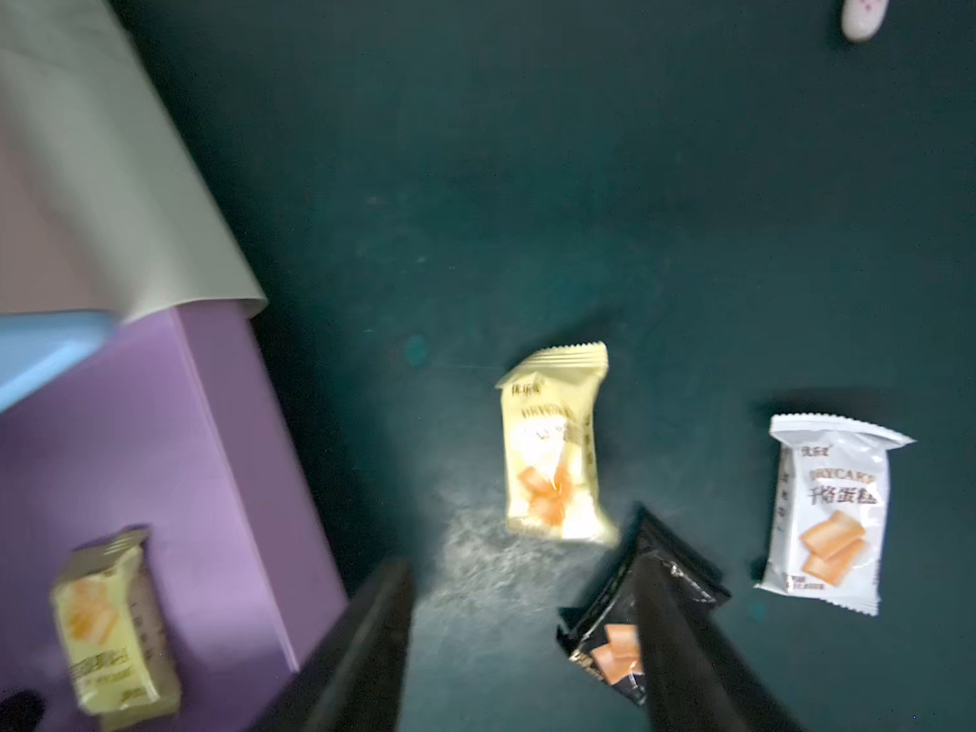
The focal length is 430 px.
Suppose the yellow packet located at (549, 389) and the white packet located at (832, 502) trade spots. Would the yellow packet located at (549, 389) then be the one farther left in the image?
A: no
B: yes
Answer:
A
If you rotated this photo by 180 degrees, would the yellow packet located at (549, 389) be the higher of the two, compared with the white packet located at (832, 502)?
A: yes
B: no
Answer:
B
